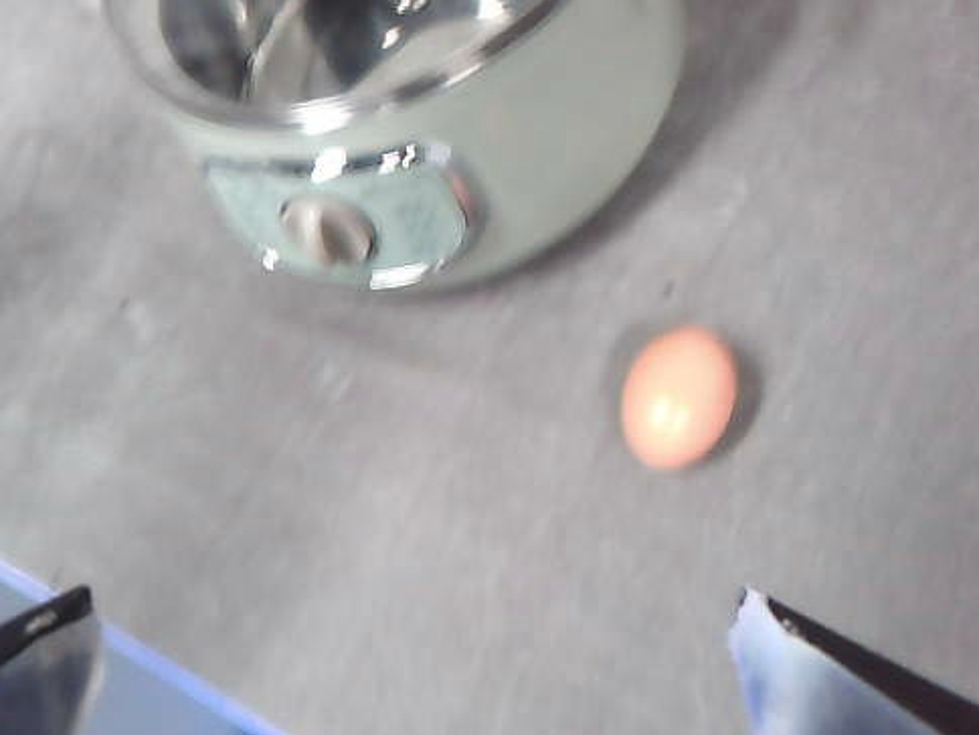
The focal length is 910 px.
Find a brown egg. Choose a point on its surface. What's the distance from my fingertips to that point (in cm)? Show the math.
Where the fingertips would meet: at (419, 610), depth ≈ 13.4 cm
Brown egg: at (680, 385), depth ≈ 36.2 cm
Ahead = object depth - fingertip depth = 36.2 - 13.4 = 22.8 cm
Right of the fingertips ≈ 10.3 cm
Down from the fingertips ≈ -4.5 cm
Total distance = sqrt(ahead^2 + right^2 + down^2) = sqrt(22.8^2 + 10.3^2 + (-4.5)^2) = 25.4 cm
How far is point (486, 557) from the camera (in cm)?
39.6
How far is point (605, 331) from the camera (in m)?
0.42
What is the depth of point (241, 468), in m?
0.45
